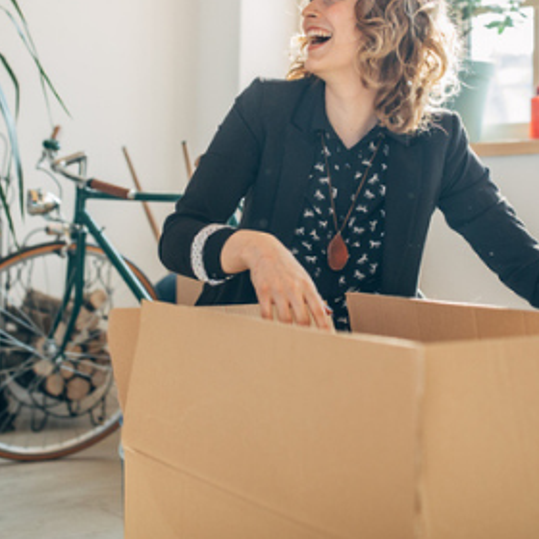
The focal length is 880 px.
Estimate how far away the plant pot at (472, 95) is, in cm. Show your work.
Edge pixels: (487, 60), (469, 140)
Actual size: about 26.1 cm
Apparent size = sqrt((487 - 469)^2 + (140 - 60)^2) = 82 px
Distance = focal length * actual size / apparent size = 880 * 26.1 / 82 = 280.1 cm
